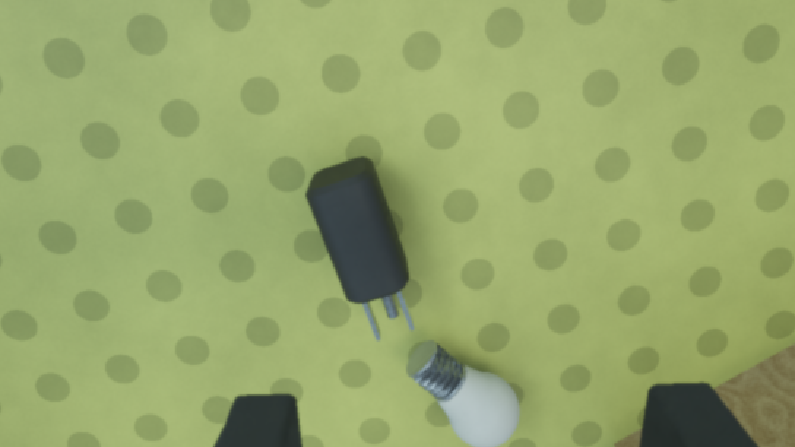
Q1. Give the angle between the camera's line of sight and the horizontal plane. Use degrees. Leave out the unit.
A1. 70

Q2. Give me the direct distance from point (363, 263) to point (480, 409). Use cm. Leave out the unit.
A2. 7.6

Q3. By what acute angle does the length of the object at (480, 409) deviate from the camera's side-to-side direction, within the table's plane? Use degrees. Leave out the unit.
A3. 44

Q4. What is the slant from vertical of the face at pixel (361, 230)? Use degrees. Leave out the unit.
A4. 89

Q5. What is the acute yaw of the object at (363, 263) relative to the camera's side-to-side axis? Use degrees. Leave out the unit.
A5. 72

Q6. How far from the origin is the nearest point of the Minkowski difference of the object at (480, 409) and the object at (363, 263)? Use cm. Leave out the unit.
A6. 1.5

